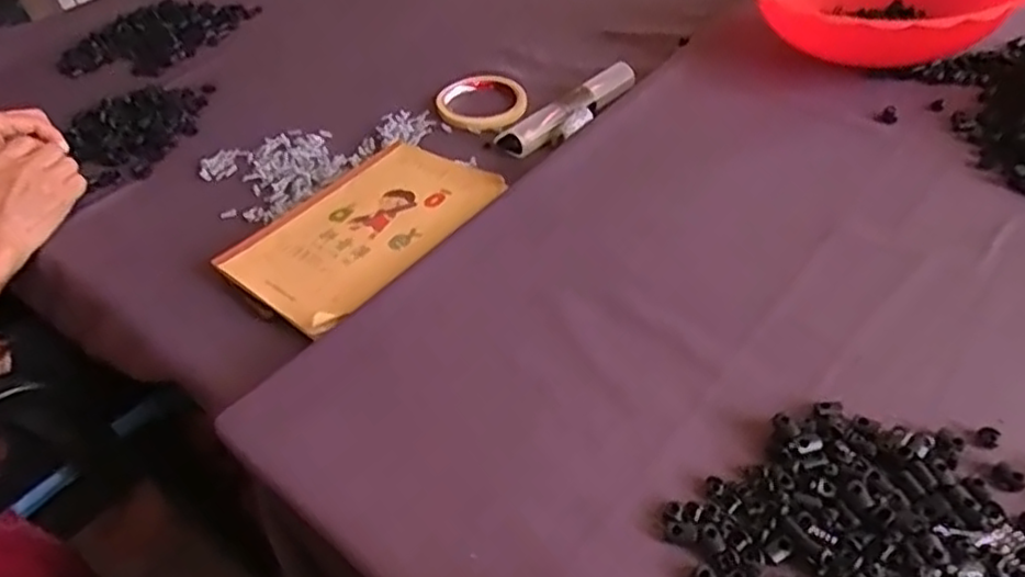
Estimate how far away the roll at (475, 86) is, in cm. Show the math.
Endpoints: (436, 110), (527, 97)
Actual size ≈ 9.5 cm
Size in pixels = √((527 - 436)² + (110 - 97)²) = 92 px
Focal length ≈ 720 px
Distance from the camera = focal length × actual size / size in pixels = 720 × 9.5 / 92 = 74.3 cm
